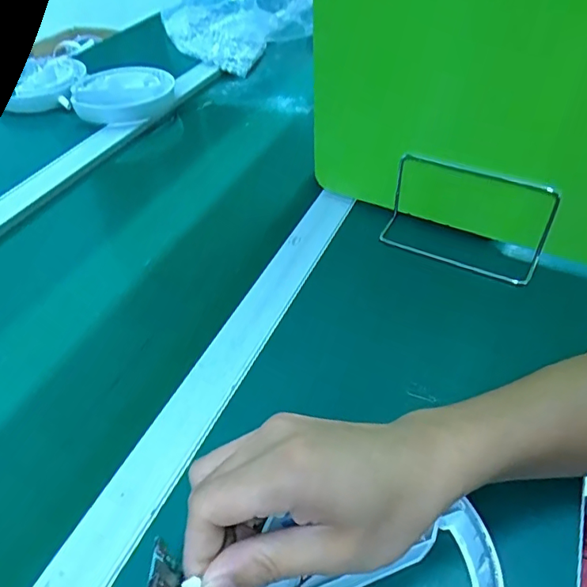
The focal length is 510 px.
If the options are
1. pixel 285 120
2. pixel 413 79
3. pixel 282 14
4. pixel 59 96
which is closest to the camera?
pixel 413 79

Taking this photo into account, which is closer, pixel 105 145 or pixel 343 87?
pixel 343 87

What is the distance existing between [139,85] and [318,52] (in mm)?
405

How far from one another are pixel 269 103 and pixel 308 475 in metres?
0.928

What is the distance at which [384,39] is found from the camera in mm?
384

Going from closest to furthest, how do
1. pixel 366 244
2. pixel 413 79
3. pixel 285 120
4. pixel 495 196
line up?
1. pixel 413 79
2. pixel 495 196
3. pixel 366 244
4. pixel 285 120

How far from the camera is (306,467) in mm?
221

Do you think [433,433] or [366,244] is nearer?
[433,433]

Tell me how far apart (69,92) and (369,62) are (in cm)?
53.8

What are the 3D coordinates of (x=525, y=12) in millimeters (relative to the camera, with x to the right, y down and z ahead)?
(112, -135, 247)

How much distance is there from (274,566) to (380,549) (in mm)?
48

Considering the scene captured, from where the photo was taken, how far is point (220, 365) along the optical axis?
41.6cm

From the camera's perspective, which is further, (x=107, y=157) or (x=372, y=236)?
(x=107, y=157)

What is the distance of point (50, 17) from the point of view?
235.9 centimetres

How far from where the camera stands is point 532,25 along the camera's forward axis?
262 millimetres

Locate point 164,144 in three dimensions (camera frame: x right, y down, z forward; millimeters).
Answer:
(-214, -249, 857)

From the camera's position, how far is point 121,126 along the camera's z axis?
74.7 cm

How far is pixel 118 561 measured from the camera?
0.314m

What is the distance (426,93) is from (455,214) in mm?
141

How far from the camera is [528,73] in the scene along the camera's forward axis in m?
0.328

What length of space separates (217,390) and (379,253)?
236 mm

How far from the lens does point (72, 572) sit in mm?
308

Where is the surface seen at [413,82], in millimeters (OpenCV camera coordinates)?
(97, -171, 418)
